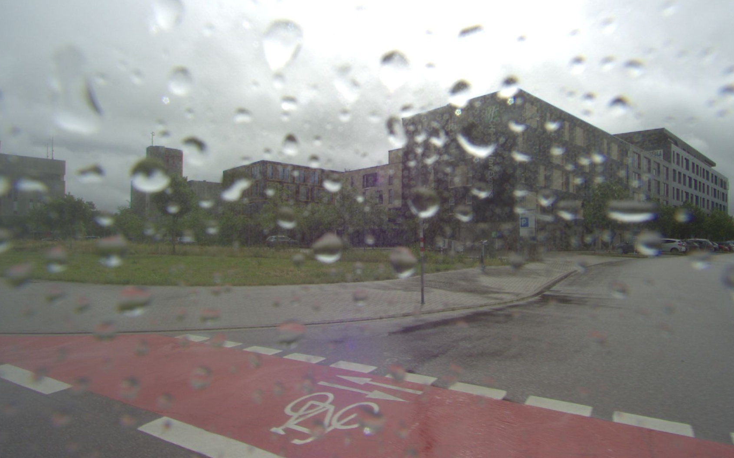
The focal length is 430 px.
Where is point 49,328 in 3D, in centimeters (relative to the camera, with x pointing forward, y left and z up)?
(674, 509, -154)

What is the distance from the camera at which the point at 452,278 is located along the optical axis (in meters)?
15.4

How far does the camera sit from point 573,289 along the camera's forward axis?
43.0 ft

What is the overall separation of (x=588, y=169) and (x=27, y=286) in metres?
59.6

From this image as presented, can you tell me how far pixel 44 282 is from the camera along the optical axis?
11.8m

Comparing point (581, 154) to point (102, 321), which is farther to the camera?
point (581, 154)

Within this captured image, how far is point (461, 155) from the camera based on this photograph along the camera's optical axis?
158ft

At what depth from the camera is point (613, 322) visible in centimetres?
753

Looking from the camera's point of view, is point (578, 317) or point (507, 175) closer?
point (578, 317)

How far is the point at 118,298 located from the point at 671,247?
4826 cm

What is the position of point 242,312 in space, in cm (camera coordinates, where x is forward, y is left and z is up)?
(795, 234, -152)

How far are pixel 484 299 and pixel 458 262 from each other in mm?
13684

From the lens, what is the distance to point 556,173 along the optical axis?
4970 centimetres

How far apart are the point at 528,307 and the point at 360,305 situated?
363 centimetres

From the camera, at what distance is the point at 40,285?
11.0m

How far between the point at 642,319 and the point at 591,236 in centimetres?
4585

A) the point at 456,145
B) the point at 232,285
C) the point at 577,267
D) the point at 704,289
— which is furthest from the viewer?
the point at 456,145

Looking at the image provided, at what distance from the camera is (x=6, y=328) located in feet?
21.9

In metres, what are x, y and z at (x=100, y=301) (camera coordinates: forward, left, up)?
(8.83, 5.59, -1.47)

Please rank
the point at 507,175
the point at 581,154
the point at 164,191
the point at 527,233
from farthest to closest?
the point at 581,154 → the point at 507,175 → the point at 164,191 → the point at 527,233

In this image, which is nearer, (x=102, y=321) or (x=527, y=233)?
(x=102, y=321)

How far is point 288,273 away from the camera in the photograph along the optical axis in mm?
15586

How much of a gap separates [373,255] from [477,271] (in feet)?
27.3
